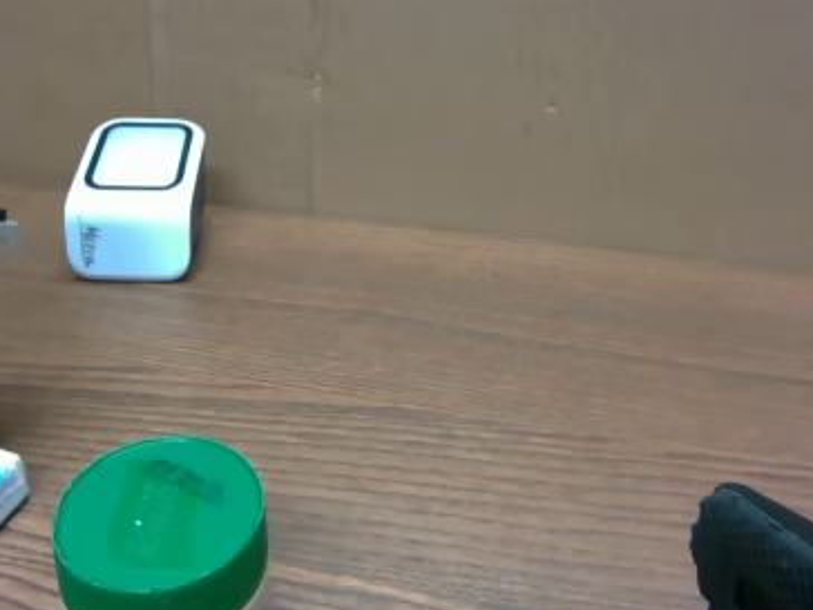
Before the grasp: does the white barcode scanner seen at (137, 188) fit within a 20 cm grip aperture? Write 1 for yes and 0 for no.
1
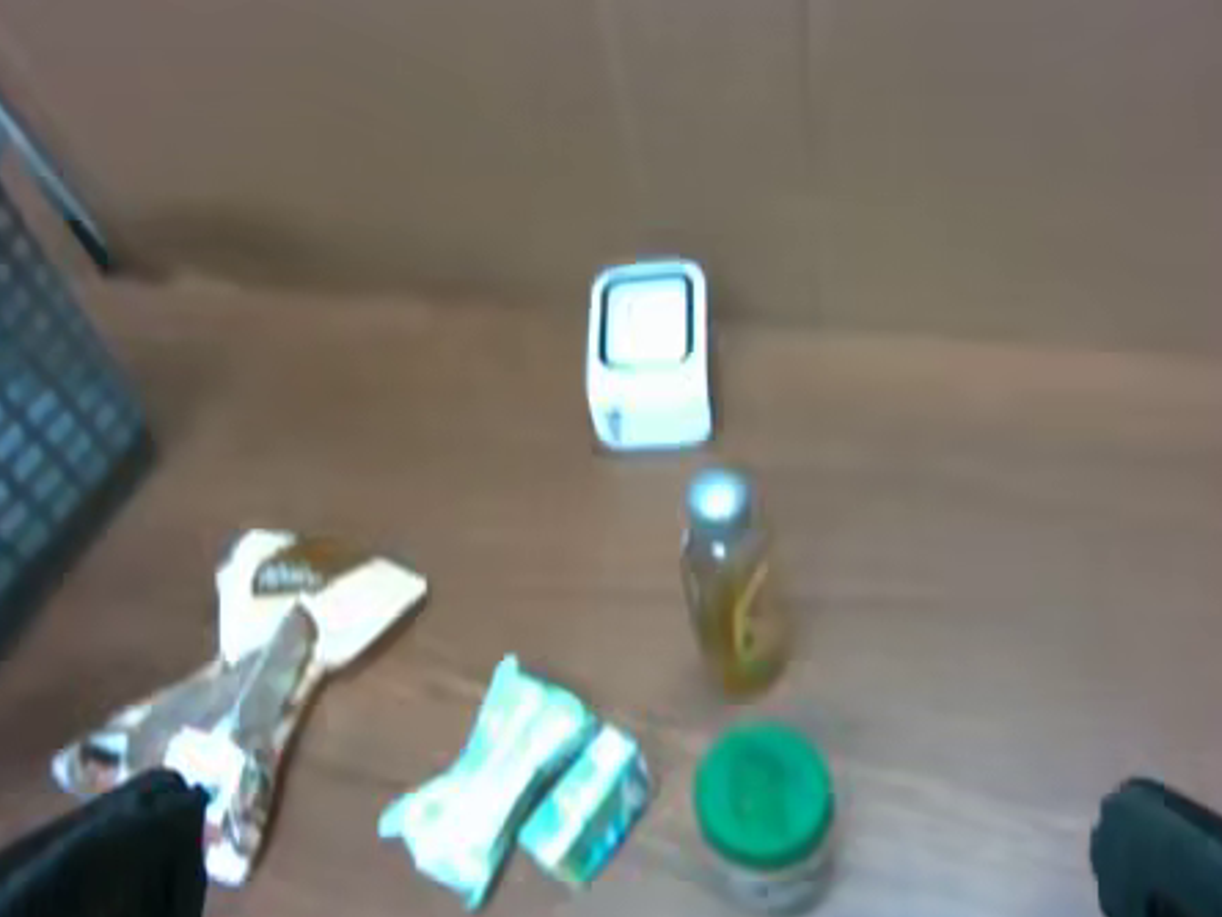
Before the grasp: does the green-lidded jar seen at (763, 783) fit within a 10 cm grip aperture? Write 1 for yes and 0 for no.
1
